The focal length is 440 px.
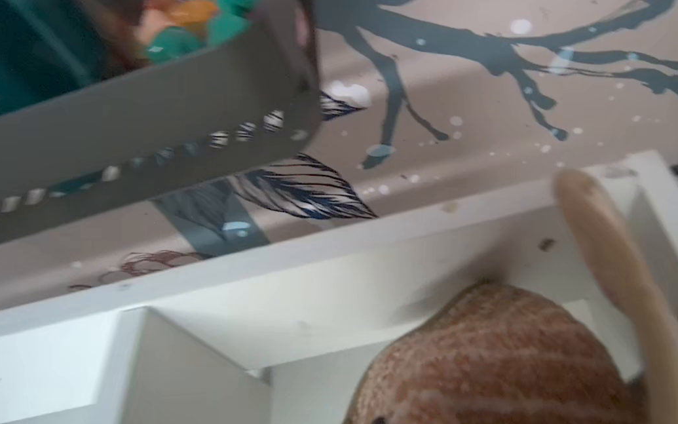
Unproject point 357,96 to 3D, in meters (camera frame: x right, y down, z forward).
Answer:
(0.021, -0.105, 0.426)

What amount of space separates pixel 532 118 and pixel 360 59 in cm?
20.5

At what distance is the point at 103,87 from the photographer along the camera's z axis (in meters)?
0.176

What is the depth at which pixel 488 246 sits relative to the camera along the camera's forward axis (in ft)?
0.512

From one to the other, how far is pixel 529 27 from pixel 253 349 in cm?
34.0

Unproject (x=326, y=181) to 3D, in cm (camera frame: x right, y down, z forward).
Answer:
(-1.1, -3.3, 51.3)

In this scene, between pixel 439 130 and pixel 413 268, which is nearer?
pixel 413 268

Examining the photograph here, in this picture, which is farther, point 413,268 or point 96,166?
point 96,166

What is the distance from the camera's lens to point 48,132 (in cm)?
19.1

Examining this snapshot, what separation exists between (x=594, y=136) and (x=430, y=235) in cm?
43.4

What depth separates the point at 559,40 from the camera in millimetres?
383

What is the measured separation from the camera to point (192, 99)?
17.8 centimetres

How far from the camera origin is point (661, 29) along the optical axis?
37.6 cm

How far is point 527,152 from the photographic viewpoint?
1.617ft

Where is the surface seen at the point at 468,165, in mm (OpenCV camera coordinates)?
(155, -52, 506)

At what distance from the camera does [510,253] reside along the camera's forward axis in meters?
0.160

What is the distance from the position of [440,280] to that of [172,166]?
0.448ft

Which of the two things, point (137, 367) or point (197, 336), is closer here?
point (137, 367)

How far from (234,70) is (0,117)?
0.092 m

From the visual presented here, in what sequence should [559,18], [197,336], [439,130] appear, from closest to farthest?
1. [197,336]
2. [559,18]
3. [439,130]

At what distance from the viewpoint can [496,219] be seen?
0.477 ft

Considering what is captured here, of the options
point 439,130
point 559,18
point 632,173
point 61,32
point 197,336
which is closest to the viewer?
point 632,173

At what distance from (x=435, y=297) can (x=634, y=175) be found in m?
0.086
